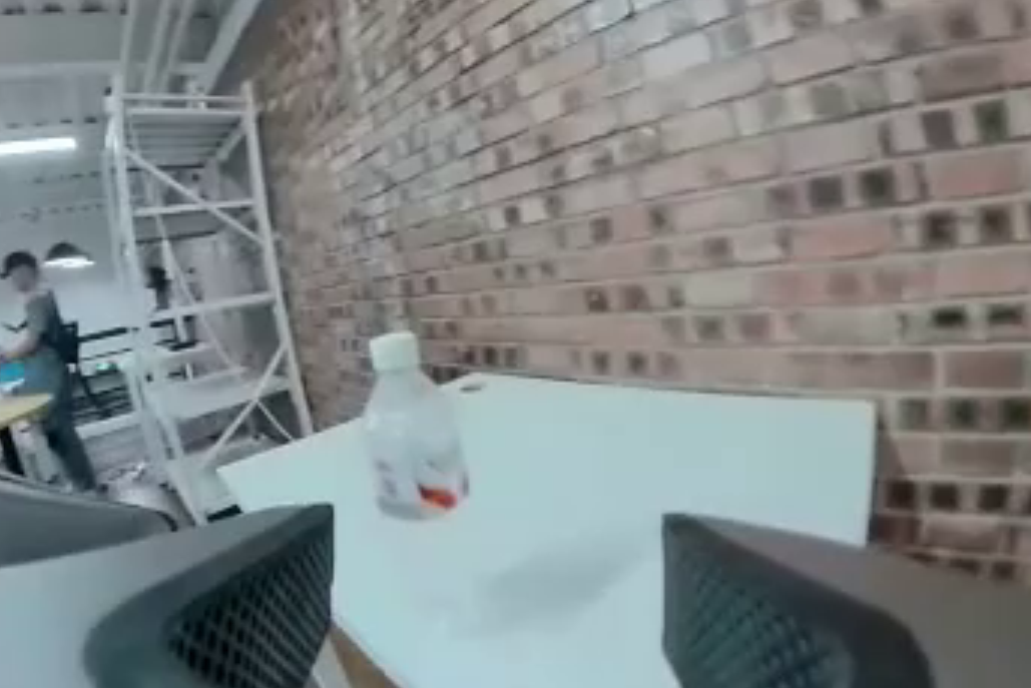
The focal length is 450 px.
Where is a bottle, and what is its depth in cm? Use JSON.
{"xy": [416, 434], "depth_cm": 28.5}
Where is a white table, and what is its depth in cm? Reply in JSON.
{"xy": [632, 494], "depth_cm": 45.2}
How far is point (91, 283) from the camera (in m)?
3.829
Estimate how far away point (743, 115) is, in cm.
56.7
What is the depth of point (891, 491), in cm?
48.1
